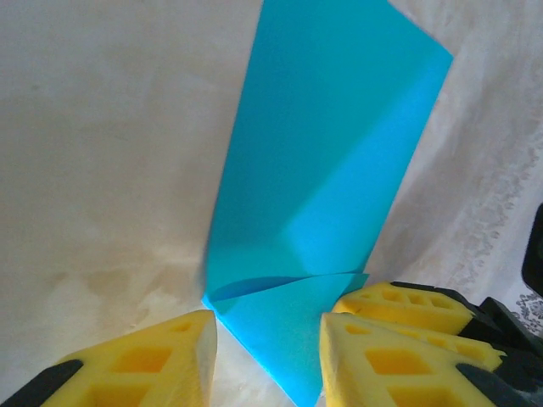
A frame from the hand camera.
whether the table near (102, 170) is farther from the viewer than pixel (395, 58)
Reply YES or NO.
NO.

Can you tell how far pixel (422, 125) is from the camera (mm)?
153 millimeters.

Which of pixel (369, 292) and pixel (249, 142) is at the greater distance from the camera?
Pixel (369, 292).

